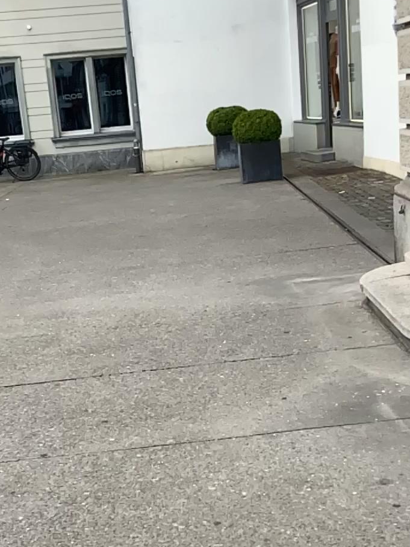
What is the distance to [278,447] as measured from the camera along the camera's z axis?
3.86 meters

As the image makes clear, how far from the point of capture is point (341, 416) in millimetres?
4150

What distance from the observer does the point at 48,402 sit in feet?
15.5

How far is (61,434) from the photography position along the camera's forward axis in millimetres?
4258

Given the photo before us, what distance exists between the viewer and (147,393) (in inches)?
185
